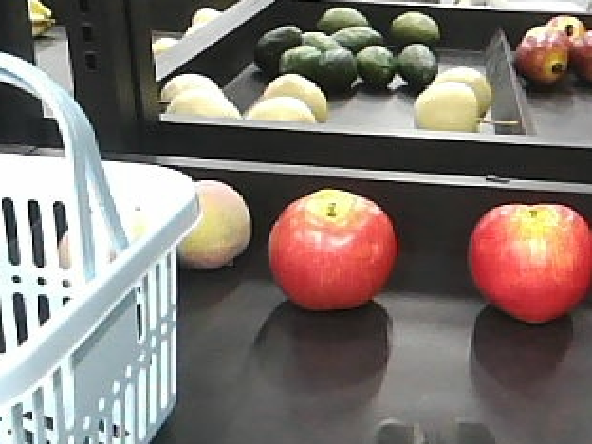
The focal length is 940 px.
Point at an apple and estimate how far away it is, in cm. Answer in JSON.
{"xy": [331, 249], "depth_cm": 68.8}
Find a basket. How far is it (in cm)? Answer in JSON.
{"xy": [2, 333], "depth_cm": 63.8}
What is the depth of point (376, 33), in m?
1.440
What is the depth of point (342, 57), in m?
1.285
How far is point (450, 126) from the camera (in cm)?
103.9
